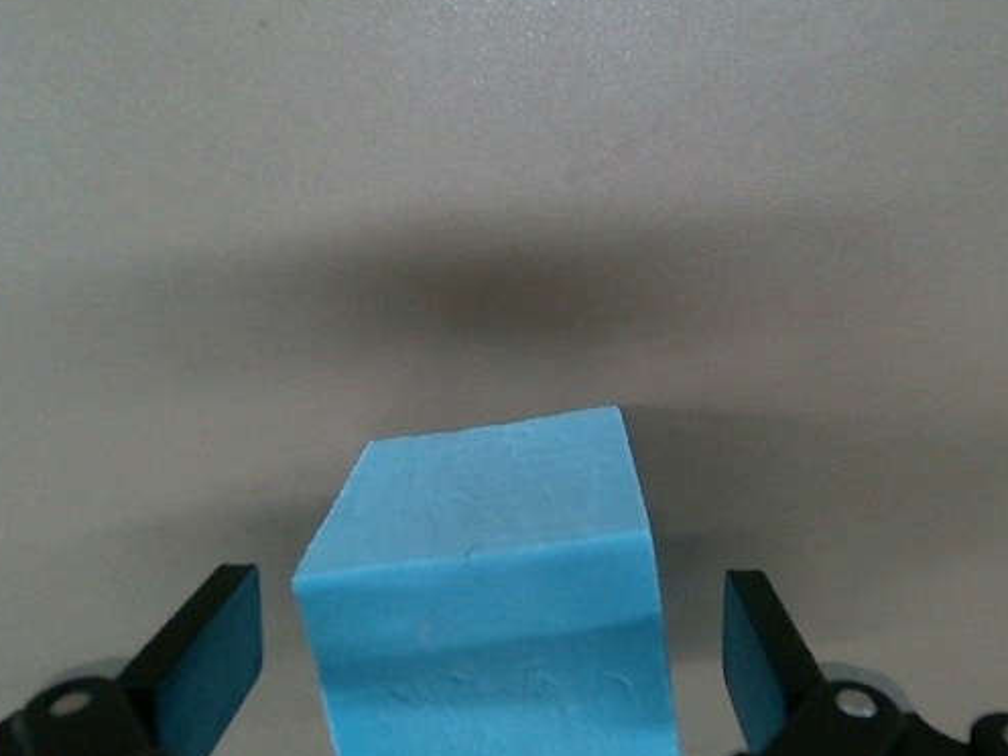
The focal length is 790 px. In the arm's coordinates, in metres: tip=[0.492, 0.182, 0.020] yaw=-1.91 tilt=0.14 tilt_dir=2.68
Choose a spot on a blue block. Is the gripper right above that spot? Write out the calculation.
Blue block: at (482, 606)
Where the gripper would land: (495, 584)
Gap right in the image ≈ 0.002 m
Gap up in the image ≈ 0.021 m, after correcting for the viewing angle (in raw pixels, the point is below the landing spot)
Image right, in the arm's axes = (cos(yaw), sin(yaw)) = (cos(-1.91), sin(-1.91)) = (-0.333, -0.943)
Image up, in the arm's axes = (-sin(yaw), cos(yaw)) = (0.943, -0.333)
Move = gap right × image right + gap up × image up = 0.002 × (-0.333, -0.943) + 0.021 × (0.943, -0.333) = (0.019, -0.009) m
New position = tip + move = (0.492, 0.182) + (0.019, -0.009) = (0.511, 0.173) m
Length of the move = √(0.019² + (-0.009)²) = 0.021 m
Lined up (within 0.02 m)? 0.021 ≥ 0.02, so no
